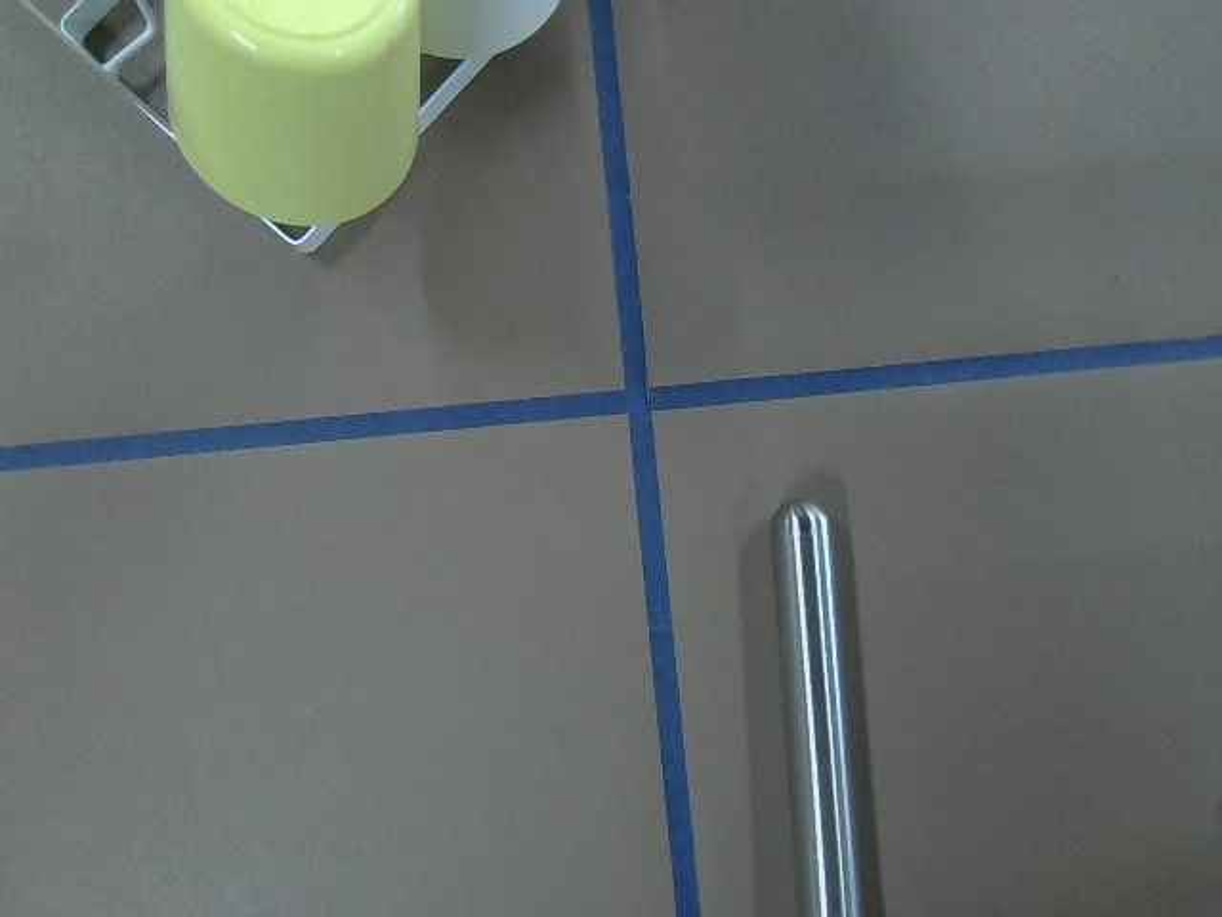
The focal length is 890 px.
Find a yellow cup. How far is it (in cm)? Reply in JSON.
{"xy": [294, 94], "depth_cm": 22.3}
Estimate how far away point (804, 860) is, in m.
0.350
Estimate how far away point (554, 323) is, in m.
0.365
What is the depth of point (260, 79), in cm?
21.8
